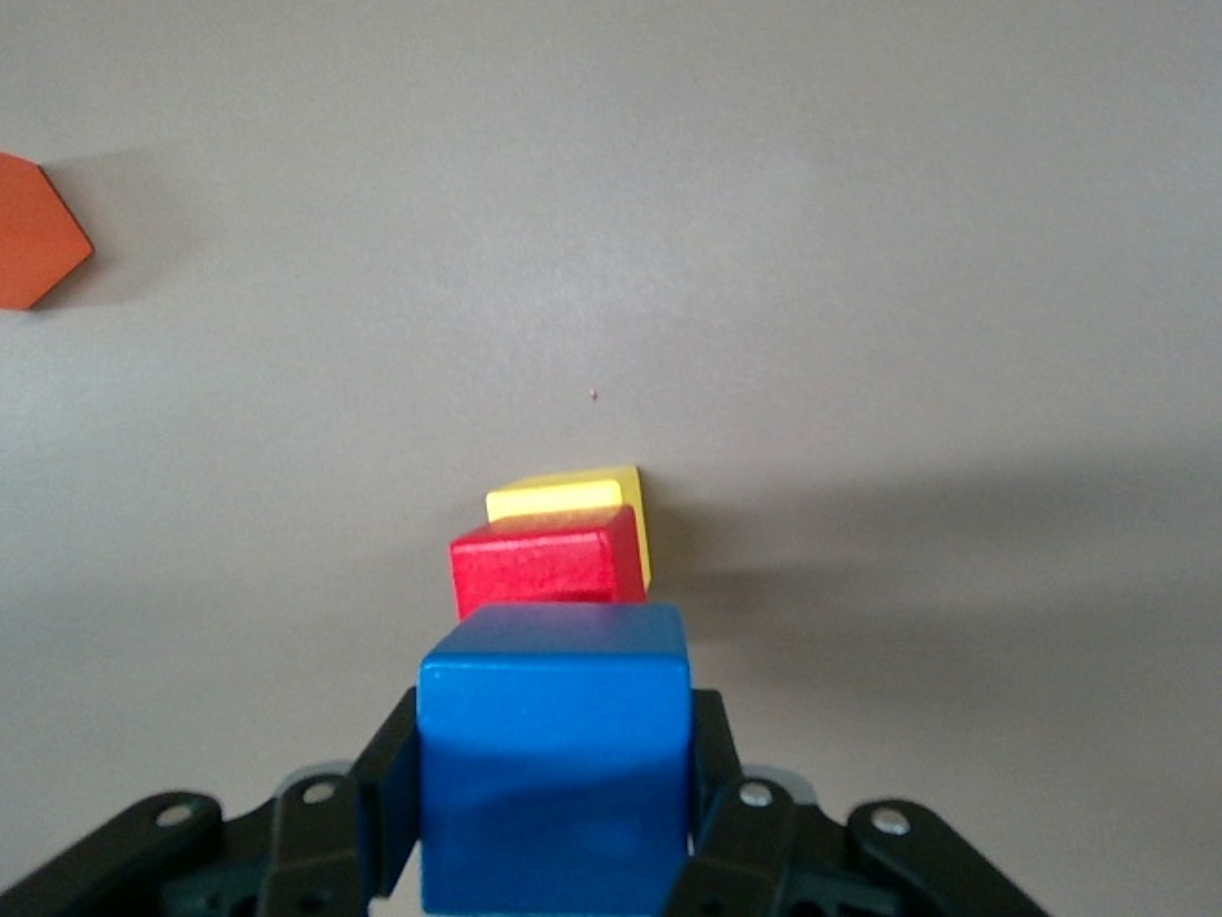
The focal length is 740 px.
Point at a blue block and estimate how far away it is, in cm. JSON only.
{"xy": [554, 707], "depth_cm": 13.1}
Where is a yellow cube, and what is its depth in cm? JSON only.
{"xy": [592, 488], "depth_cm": 26.6}
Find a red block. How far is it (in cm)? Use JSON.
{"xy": [579, 554], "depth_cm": 21.2}
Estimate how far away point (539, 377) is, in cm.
31.1
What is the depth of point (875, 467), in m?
0.292
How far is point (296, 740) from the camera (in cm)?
35.0
